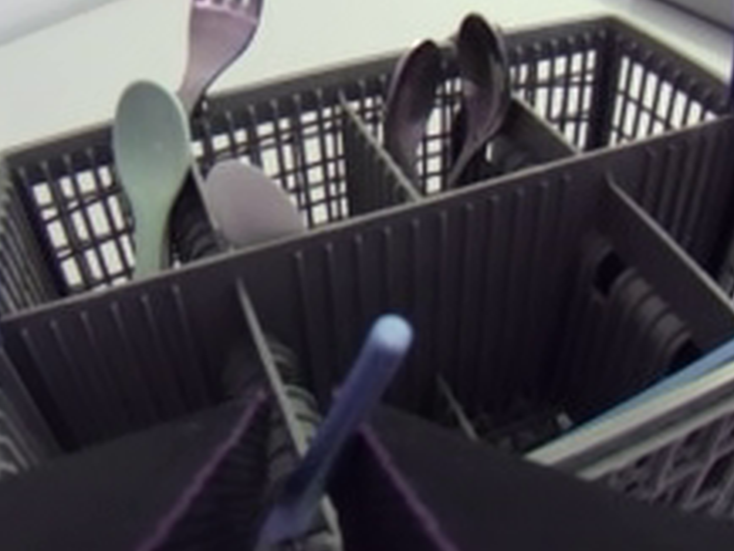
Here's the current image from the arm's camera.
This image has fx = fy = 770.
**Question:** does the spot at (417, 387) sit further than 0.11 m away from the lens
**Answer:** yes

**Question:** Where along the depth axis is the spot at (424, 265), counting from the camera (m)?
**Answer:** 0.194 m

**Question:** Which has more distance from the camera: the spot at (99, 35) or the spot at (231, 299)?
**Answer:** the spot at (99, 35)

